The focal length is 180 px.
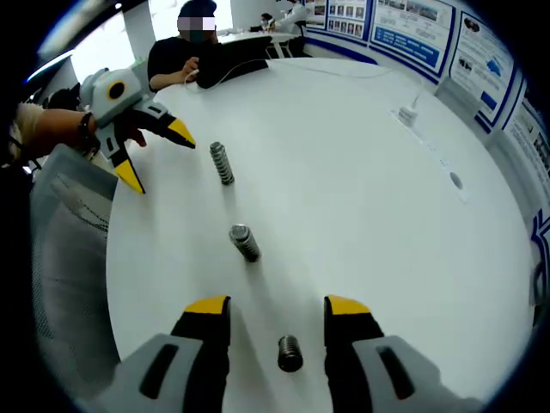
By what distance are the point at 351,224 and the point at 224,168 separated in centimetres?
14.9

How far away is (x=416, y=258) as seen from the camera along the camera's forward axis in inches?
6.23

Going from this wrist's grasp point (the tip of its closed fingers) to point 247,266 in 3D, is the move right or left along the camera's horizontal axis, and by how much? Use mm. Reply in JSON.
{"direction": "left", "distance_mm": 33}

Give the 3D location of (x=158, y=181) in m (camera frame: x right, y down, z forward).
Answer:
(-0.174, -0.046, 0.220)

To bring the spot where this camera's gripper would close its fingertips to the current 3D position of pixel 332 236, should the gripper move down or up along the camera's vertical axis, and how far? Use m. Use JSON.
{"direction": "up", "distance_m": 0.038}

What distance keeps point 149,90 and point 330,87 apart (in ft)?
2.386

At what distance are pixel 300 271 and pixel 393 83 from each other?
742 mm

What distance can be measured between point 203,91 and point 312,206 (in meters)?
0.431

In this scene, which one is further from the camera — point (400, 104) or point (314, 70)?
point (314, 70)

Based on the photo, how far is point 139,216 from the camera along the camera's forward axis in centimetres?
19.2

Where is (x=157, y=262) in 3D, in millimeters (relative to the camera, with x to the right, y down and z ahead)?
(-134, 56, 163)

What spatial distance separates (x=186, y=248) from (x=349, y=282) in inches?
6.63

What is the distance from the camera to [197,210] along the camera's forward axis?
0.636 ft

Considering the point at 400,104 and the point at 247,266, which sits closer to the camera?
the point at 247,266

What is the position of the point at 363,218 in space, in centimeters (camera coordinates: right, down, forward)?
(9.4, 0.7, 18.4)

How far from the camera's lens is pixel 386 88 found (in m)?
0.400

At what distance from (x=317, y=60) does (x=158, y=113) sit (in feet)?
2.120

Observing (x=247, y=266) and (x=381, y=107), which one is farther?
(x=381, y=107)

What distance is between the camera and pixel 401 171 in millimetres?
220

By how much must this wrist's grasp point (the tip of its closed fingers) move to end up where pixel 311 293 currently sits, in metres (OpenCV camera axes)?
(0.026, 0.011, 0.024)

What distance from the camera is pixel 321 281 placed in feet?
0.508

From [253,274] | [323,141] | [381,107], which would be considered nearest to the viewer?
[253,274]

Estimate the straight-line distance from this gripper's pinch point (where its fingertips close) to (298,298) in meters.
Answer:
0.031

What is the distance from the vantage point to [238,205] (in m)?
0.196

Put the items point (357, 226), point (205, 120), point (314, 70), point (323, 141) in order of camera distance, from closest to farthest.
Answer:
point (357, 226) → point (323, 141) → point (205, 120) → point (314, 70)

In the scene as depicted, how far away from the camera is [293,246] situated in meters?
0.172

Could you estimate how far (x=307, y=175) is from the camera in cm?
21.5
